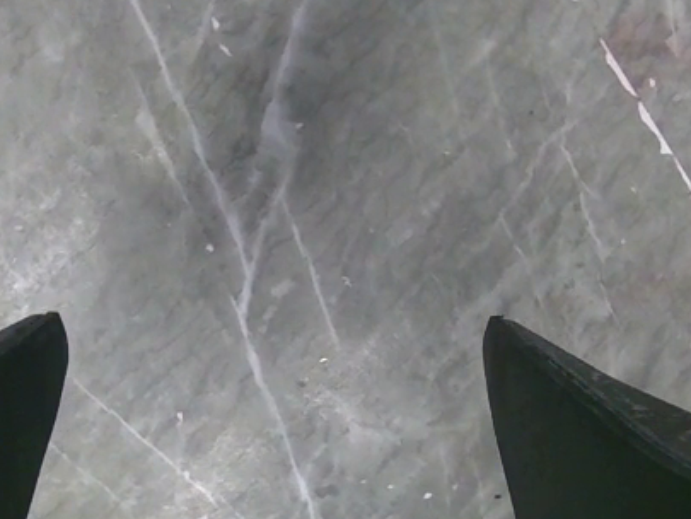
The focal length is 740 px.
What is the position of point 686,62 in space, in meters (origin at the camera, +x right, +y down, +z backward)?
(0.125, -0.073, -0.276)

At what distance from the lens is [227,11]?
0.798ft

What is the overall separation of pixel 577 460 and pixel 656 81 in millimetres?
212

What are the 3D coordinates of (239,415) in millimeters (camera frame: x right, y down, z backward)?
(-39, 57, -267)

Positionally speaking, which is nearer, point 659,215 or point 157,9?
point 157,9

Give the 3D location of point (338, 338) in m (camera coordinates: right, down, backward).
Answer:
(-0.003, 0.029, -0.269)

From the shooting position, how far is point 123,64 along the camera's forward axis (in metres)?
0.240

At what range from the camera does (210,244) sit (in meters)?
0.255

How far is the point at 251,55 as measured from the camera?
9.73 inches

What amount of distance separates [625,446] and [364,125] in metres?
0.185

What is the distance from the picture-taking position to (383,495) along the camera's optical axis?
11.11 inches

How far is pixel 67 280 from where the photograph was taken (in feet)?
0.813

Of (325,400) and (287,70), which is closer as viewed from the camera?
(287,70)

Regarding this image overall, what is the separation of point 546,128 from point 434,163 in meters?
0.044

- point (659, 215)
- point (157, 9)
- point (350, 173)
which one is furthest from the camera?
point (659, 215)

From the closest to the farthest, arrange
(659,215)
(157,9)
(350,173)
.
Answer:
(157,9), (350,173), (659,215)

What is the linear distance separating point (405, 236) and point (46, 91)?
0.132m

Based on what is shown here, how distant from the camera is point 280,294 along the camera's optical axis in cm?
26.2

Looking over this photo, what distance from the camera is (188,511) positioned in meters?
0.269

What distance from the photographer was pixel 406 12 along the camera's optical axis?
0.254 meters

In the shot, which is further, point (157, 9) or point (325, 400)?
point (325, 400)

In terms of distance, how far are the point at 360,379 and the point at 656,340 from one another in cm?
11.7

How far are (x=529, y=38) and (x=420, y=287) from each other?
9.7cm
